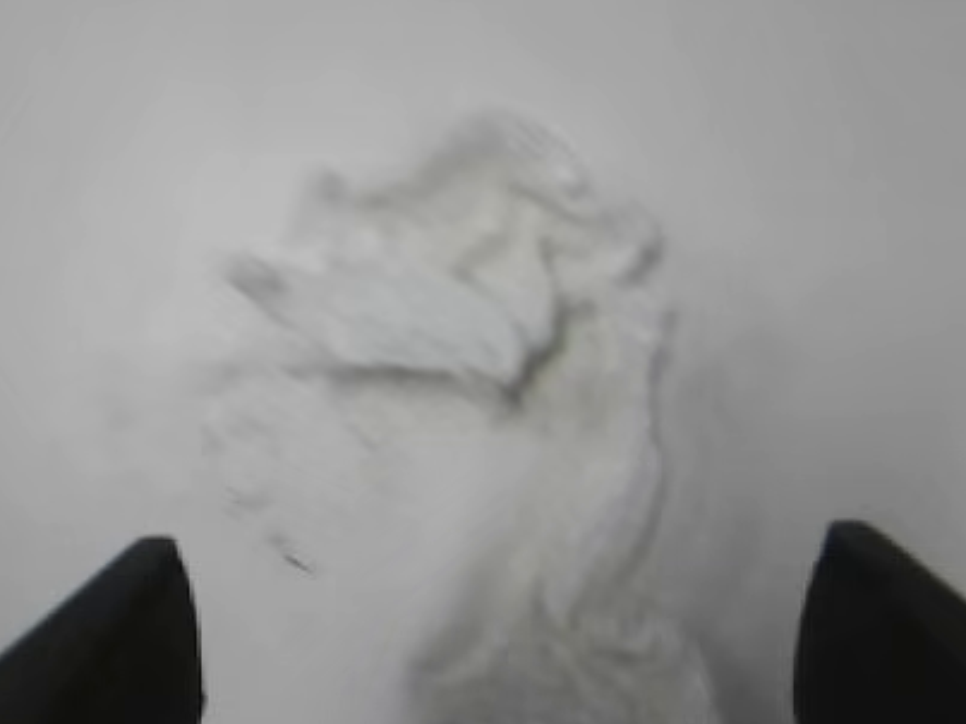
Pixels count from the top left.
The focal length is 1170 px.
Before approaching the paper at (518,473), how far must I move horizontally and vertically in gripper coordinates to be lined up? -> Right by 5 mm, down by 42 mm
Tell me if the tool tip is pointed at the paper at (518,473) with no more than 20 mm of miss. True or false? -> False
